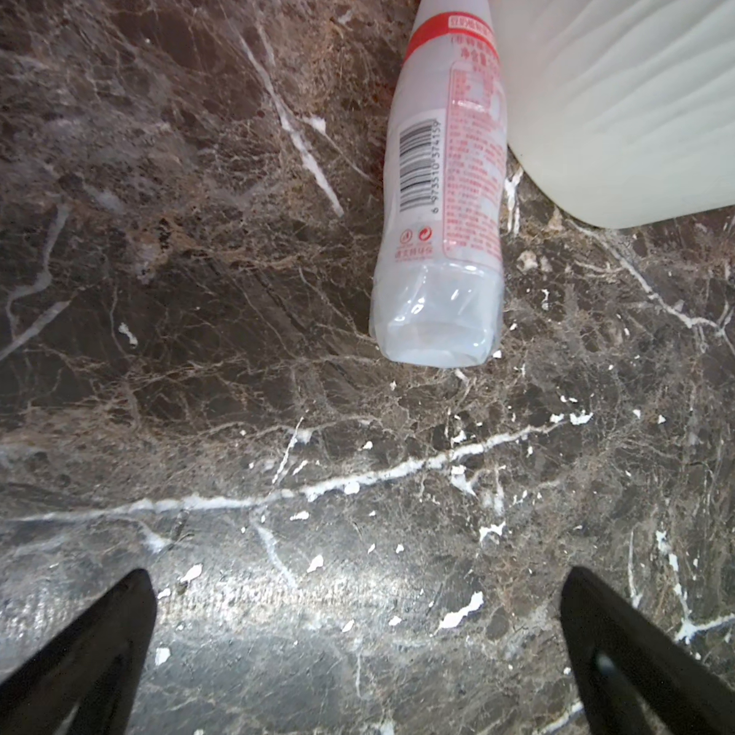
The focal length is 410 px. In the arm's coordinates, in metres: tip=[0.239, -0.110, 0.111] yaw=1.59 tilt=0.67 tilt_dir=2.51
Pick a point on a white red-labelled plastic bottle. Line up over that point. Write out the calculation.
White red-labelled plastic bottle: at (437, 270)
Where the gripper would land: (259, 487)
Offset right in the picture ~ 0.054 m
Offset up in the picture ~ 0.083 m
Picture right, in the arm's axes = (cos(yaw), sin(yaw)) = (cos(1.59), sin(1.59)) = (-0.019, 1.000)
Picture up, in the arm's axes = (-sin(yaw), cos(yaw)) = (-1.000, -0.019)
Move = offset right * picture right + offset up * picture up = 0.054 * (-0.019, 1.000) + 0.083 * (-1.000, -0.019) = (-0.084, 0.052) m
Target = tip + move = (0.239, -0.110) + (-0.084, 0.052) = (0.155, -0.058) m
Length of the move = sqrt((-0.084)**2 + 0.052**2) = 0.099 m
Lined up already (within 0.02 m)? 0.099 >= 0.02, so no
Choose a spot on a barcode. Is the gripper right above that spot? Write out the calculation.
Barcode: at (421, 137)
Where the gripper would land: (259, 487)
Offset right in the picture ~ 0.055 m
Offset up in the picture ~ 0.138 m
Picture right, in the arm's axes = (cos(yaw), sin(yaw)) = (cos(1.59), sin(1.59)) = (-0.019, 1.000)
Picture up, in the arm's axes = (-sin(yaw), cos(yaw)) = (-1.000, -0.019)
Move = offset right * picture right + offset up * picture up = 0.055 * (-0.019, 1.000) + 0.138 * (-1.000, -0.019) = (-0.139, 0.052) m
Target = tip + move = (0.239, -0.110) + (-0.139, 0.052) = (0.100, -0.058) m
Length of the move = sqrt((-0.139)**2 + 0.052**2) = 0.148 m
Lined up (within 0.02 m)? 0.148 >= 0.02, so no
